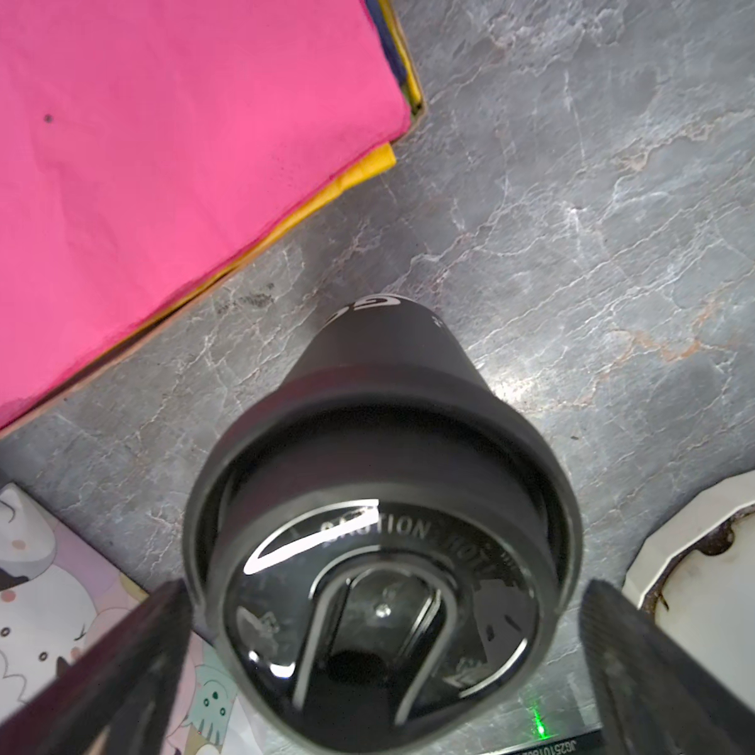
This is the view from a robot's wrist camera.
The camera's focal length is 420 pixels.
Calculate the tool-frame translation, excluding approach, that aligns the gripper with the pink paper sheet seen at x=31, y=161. Left 99 mm and up 83 mm
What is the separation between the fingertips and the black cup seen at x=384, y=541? Approx. 31 mm
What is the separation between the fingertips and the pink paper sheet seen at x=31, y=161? Approx. 146 mm
